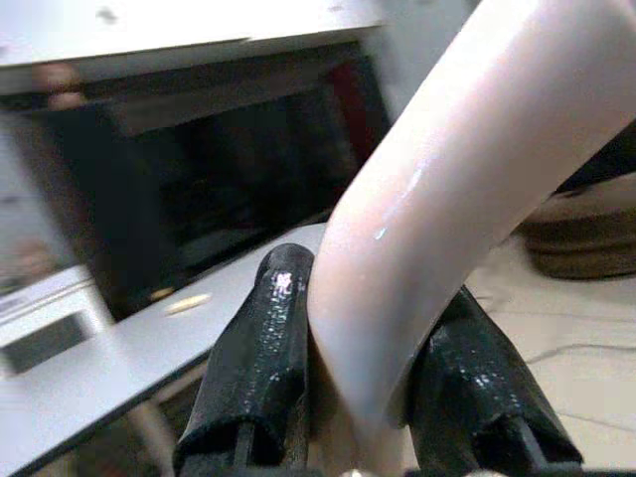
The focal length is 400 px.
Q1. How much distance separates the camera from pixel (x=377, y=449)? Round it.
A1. Approximately 3 inches.

